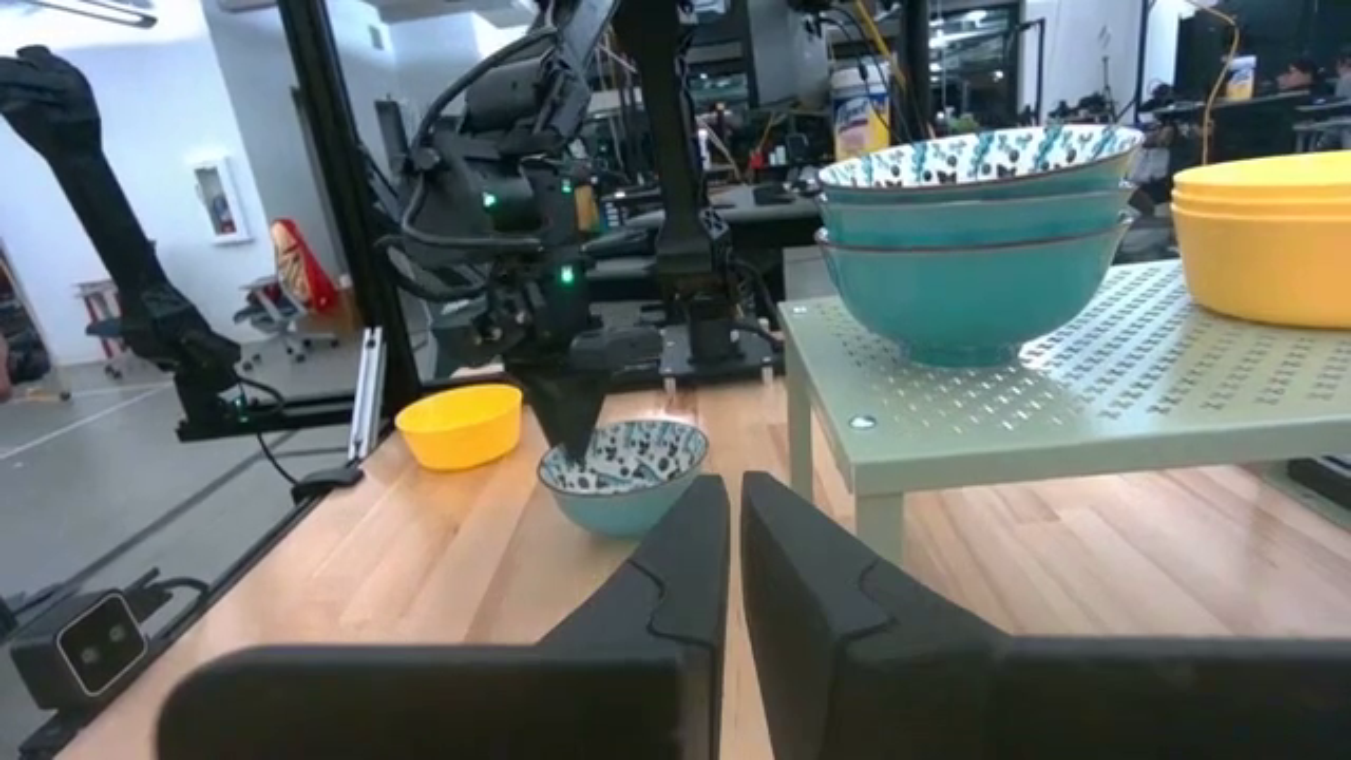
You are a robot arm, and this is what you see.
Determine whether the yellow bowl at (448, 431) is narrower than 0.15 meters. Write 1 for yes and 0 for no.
1
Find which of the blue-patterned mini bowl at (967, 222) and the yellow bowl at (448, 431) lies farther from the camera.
The yellow bowl
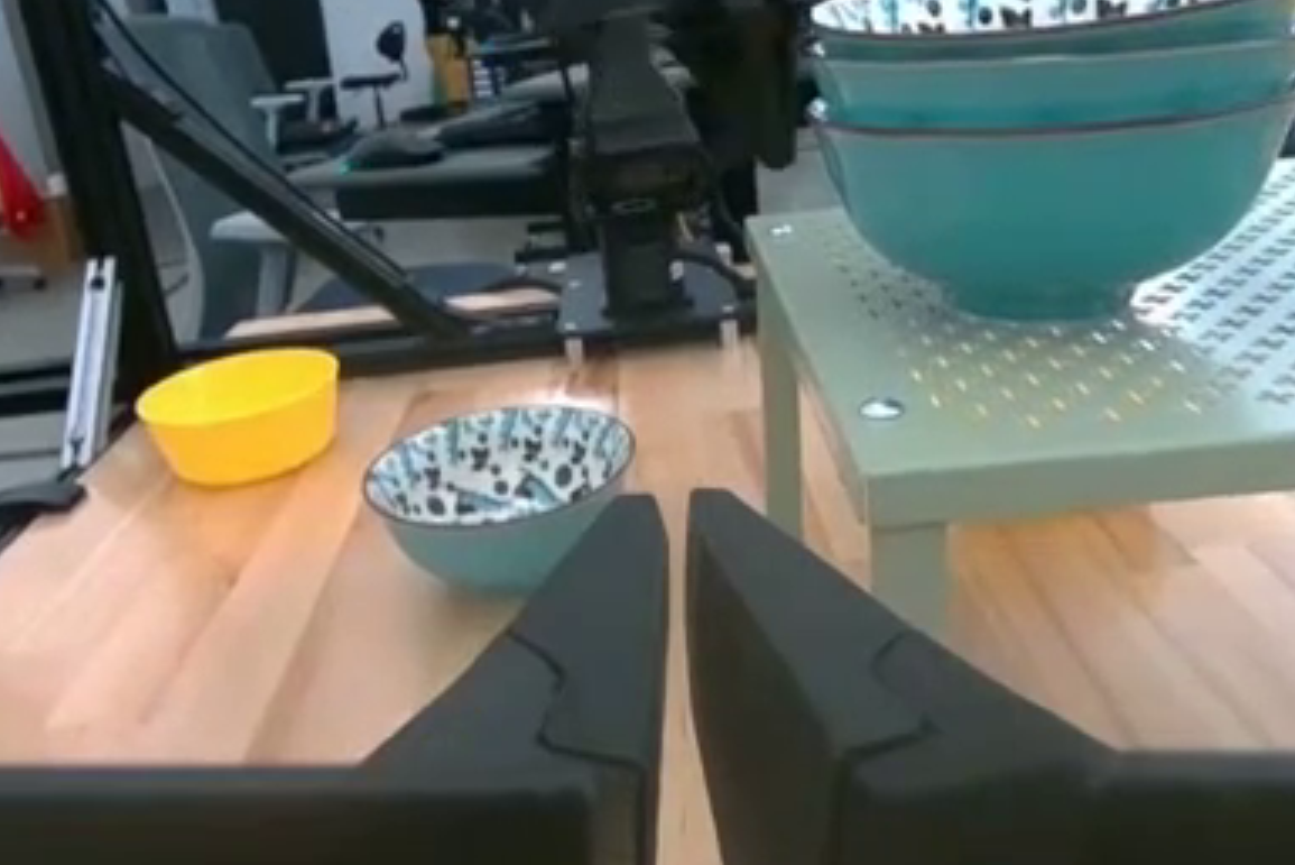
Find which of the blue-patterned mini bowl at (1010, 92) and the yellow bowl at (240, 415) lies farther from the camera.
The yellow bowl
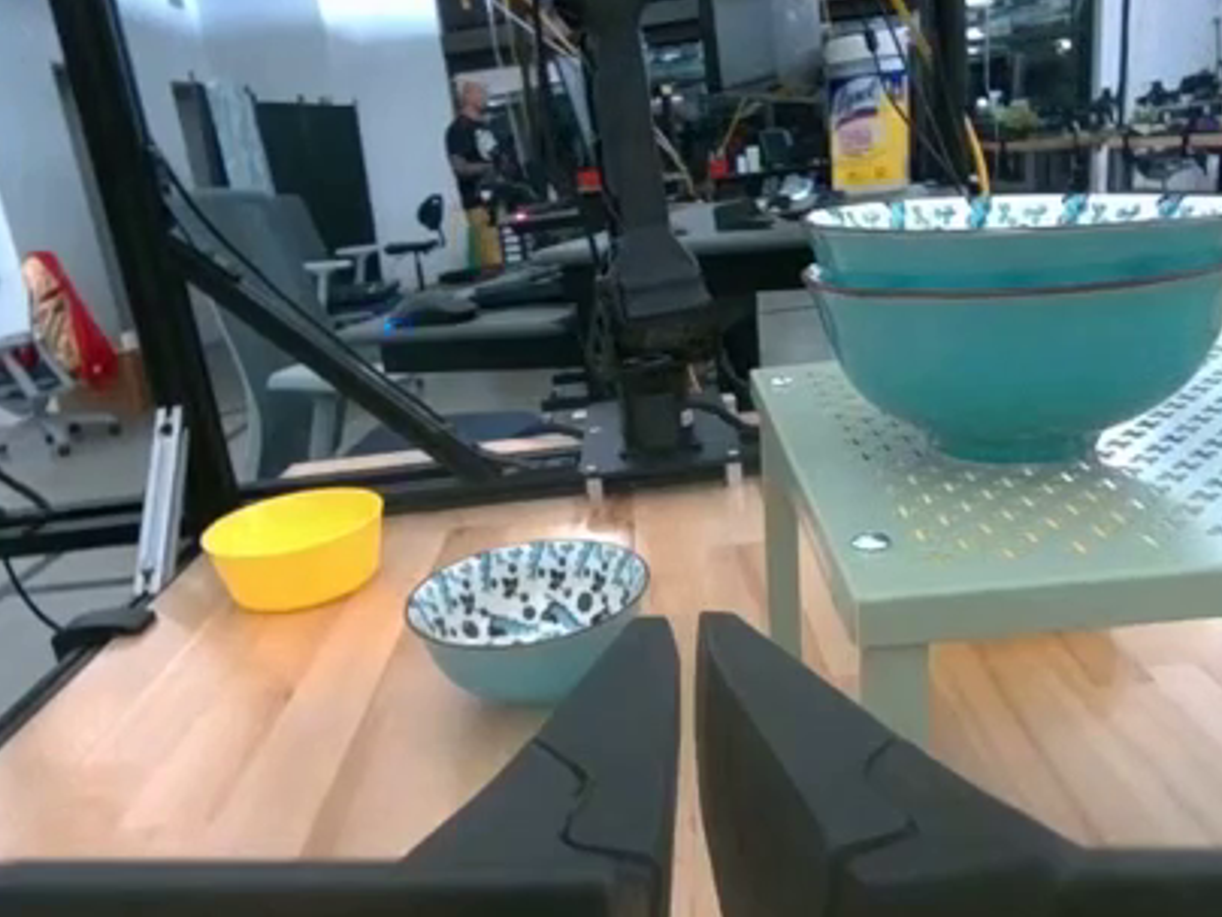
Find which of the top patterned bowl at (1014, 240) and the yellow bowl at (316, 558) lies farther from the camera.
The yellow bowl
